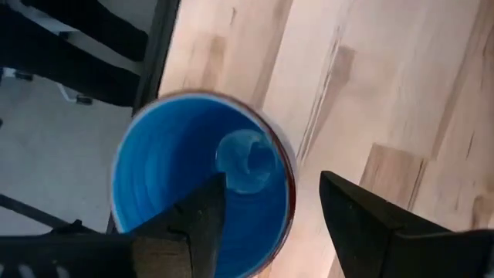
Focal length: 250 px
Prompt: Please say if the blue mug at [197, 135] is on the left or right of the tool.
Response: left

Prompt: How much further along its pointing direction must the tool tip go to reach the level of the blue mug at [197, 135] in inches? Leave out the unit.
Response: 2.2

